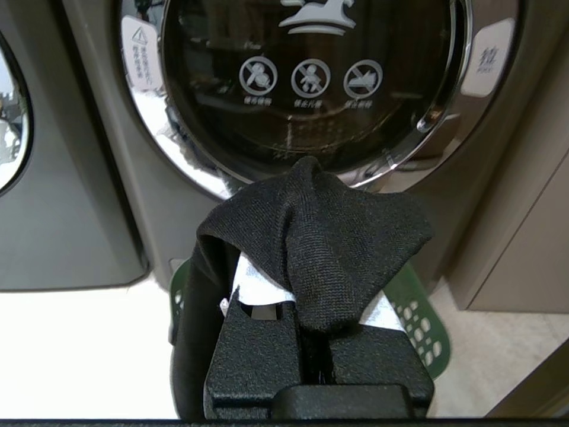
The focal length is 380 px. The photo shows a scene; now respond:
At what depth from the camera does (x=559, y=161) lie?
62.7 centimetres

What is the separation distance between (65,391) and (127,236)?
335 millimetres

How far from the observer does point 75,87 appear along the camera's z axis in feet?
1.953

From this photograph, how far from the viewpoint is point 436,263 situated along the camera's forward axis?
0.832 metres

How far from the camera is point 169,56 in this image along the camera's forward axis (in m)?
0.513

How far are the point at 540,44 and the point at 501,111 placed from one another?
0.096 meters

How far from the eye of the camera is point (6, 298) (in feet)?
2.940

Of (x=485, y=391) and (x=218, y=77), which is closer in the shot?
(x=218, y=77)

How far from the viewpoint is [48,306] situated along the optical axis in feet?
2.908

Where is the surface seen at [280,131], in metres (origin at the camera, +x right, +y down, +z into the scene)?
(-0.008, -0.127, 0.596)

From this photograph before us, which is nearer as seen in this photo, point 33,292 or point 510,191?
point 510,191

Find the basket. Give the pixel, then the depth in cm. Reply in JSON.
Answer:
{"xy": [418, 320], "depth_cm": 61.2}

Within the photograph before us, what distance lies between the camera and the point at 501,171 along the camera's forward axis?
715 mm

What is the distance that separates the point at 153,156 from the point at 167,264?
0.290 metres

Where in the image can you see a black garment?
[338, 237]

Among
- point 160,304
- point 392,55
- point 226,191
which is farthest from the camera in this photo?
point 160,304

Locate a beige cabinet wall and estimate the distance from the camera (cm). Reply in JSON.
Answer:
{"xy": [564, 208], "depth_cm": 68.9}

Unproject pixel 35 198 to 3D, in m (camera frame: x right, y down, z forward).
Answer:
(-0.476, -0.028, 0.708)

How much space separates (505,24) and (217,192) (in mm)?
473

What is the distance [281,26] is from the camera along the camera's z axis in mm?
495
